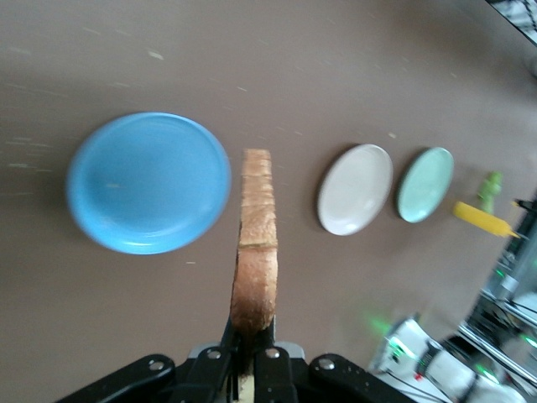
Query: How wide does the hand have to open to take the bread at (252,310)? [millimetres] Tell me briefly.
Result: The bread at (252,310): about 16 mm.
